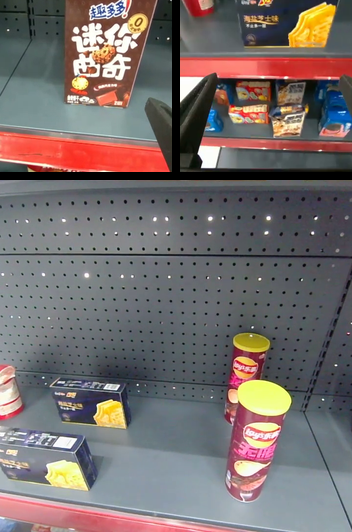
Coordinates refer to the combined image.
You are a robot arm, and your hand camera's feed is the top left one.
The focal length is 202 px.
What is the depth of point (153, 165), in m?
0.230
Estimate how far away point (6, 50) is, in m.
0.410
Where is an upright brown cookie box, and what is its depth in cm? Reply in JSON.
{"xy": [109, 53], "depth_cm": 22.2}
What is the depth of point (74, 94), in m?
0.267
